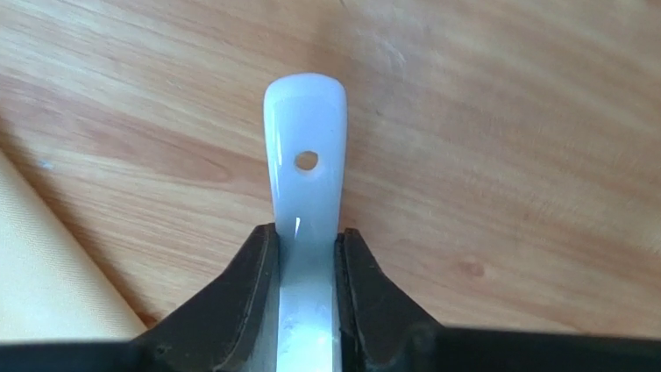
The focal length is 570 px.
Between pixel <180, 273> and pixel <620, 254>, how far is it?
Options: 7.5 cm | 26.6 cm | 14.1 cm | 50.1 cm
14.1 cm
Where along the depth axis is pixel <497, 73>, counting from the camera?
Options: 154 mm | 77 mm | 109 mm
154 mm
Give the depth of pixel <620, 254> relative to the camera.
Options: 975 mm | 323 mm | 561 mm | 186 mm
186 mm
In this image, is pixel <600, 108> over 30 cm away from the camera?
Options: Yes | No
No
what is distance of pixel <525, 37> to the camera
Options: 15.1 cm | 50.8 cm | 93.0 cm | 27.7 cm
15.1 cm
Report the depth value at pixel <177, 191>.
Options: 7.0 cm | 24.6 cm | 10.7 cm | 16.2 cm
16.2 cm
